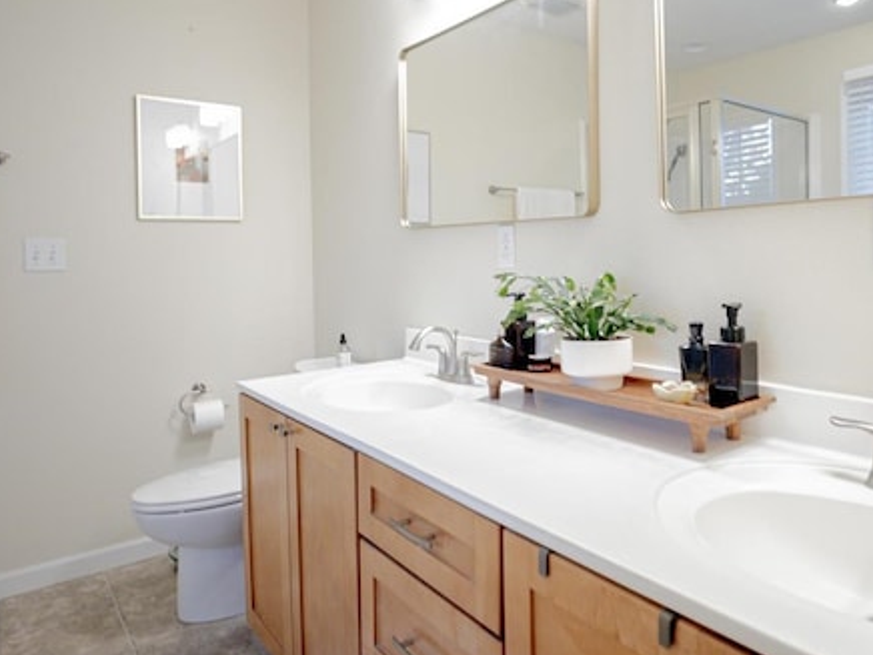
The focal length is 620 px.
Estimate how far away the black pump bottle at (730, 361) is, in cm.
111.4
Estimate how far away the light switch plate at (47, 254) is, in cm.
218.8
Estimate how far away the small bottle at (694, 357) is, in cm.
118.9
